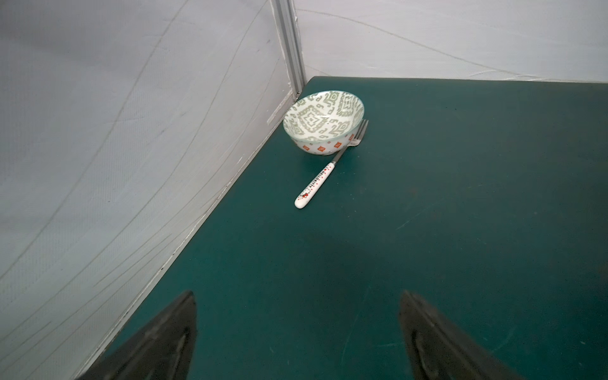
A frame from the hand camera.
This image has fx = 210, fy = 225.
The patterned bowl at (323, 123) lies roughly thirty-two centimetres from the fingertips.
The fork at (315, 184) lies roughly twenty centimetres from the fingertips.
